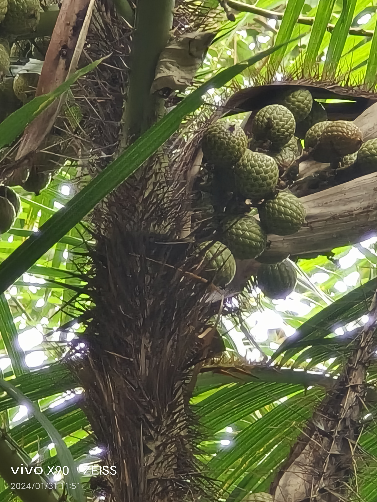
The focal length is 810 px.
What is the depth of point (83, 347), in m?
0.589
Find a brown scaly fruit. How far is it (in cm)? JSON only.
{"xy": [337, 141], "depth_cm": 65.7}
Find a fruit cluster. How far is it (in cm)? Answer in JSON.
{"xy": [257, 188], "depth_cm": 61.5}
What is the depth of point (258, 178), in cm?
61.3
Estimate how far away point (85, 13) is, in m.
0.598
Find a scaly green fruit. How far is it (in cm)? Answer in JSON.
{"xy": [256, 175], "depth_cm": 61.2}
